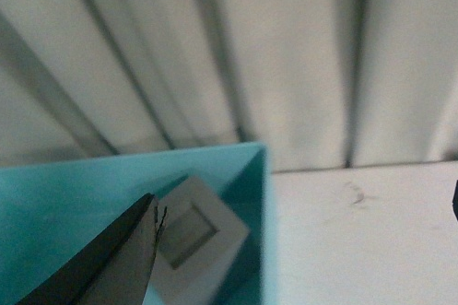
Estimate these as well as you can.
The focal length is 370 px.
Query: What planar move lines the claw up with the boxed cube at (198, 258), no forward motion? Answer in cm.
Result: About 6.4 centimeters left and 19.7 centimeters down.
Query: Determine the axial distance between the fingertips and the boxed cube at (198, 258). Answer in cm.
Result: The boxed cube at (198, 258): 13.6 centimeters.
